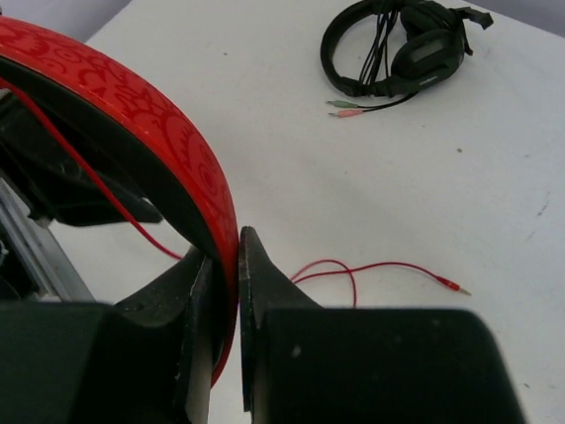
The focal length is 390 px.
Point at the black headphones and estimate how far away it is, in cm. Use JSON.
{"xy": [431, 54], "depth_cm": 48.0}
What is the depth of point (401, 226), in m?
0.473
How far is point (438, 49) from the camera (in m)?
0.479
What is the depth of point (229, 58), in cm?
67.0
